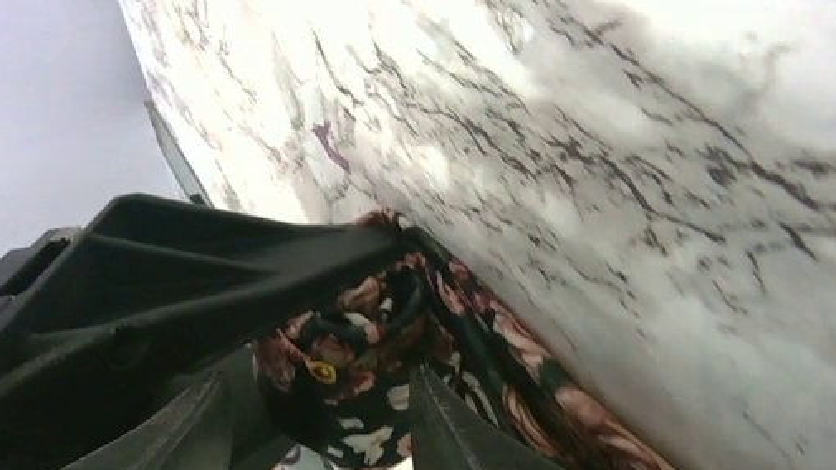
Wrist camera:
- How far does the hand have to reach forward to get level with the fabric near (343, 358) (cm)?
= 1.0
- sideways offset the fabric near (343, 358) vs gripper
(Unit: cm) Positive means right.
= +0.6
